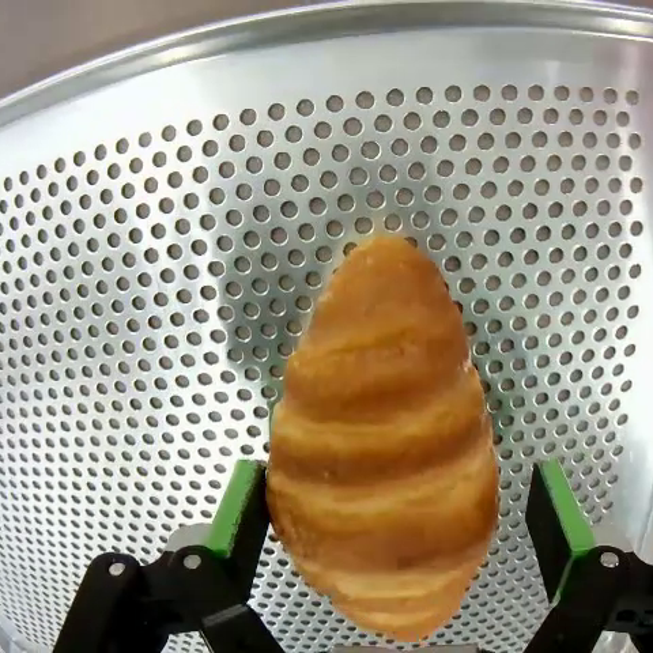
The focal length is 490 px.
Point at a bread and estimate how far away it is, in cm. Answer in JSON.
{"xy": [384, 408], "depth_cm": 11.6}
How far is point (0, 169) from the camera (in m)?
0.120
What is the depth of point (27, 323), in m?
0.141
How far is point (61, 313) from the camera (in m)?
0.141
